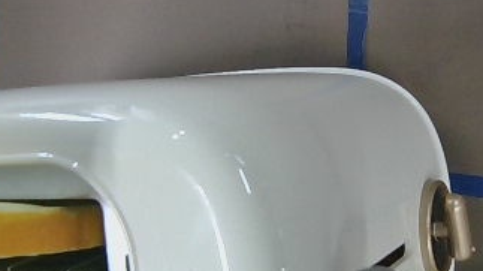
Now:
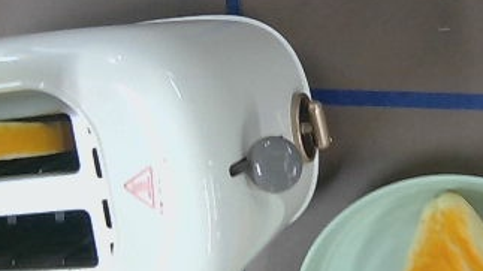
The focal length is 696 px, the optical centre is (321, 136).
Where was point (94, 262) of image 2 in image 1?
out of view
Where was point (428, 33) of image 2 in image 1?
out of view
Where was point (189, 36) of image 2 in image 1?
[279, 103]
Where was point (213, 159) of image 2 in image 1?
out of view
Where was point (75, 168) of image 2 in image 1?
out of view
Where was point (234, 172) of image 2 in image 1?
out of view
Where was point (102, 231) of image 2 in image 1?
out of view
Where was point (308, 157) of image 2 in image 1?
out of view
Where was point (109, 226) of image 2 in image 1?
out of view
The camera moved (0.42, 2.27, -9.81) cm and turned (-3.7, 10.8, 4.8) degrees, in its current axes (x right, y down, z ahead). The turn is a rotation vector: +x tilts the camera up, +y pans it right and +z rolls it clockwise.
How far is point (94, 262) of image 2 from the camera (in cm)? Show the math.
Same point in image 1: out of view, so can't triangulate
Estimated depth ≈ 29.7 cm
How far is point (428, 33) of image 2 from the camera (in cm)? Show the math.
Same point in image 1: out of view, so can't triangulate
Estimated depth ≈ 40.1 cm
